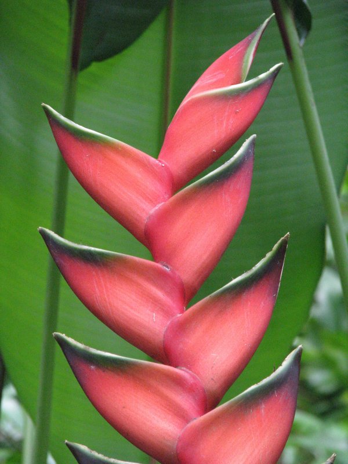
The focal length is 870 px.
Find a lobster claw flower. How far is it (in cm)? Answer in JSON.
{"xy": [180, 145], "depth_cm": 66.6}
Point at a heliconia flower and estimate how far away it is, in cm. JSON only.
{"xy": [163, 308], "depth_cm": 61.3}
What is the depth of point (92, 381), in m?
0.589
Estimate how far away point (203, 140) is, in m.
0.659
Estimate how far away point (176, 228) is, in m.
0.623
